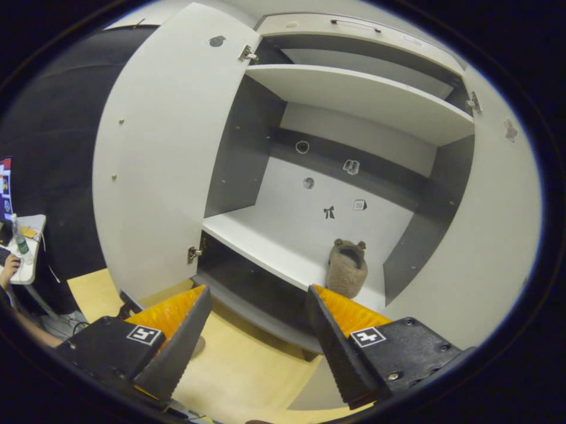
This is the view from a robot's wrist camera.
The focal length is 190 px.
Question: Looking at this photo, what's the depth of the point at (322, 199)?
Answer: 58.4 centimetres

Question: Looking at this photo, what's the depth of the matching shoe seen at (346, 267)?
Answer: 28.5 centimetres

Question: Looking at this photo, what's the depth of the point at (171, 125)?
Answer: 25.2 centimetres

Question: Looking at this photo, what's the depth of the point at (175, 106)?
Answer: 23.7 centimetres

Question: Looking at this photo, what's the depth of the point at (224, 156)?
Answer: 42.4 centimetres

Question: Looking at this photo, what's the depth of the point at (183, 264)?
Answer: 42.8 centimetres

